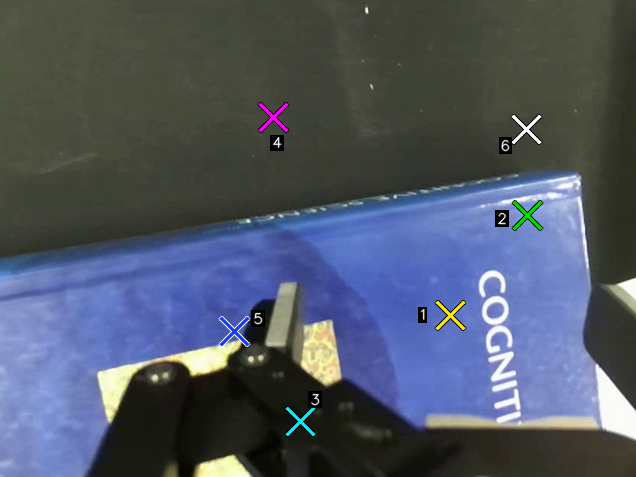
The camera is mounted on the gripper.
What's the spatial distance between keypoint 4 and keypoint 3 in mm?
148
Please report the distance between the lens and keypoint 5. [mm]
175
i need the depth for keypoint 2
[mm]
188
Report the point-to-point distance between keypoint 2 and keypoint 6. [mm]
69
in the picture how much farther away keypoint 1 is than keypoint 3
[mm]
96
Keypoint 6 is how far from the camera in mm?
241
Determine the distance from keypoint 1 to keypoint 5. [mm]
72
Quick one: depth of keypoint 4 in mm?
216
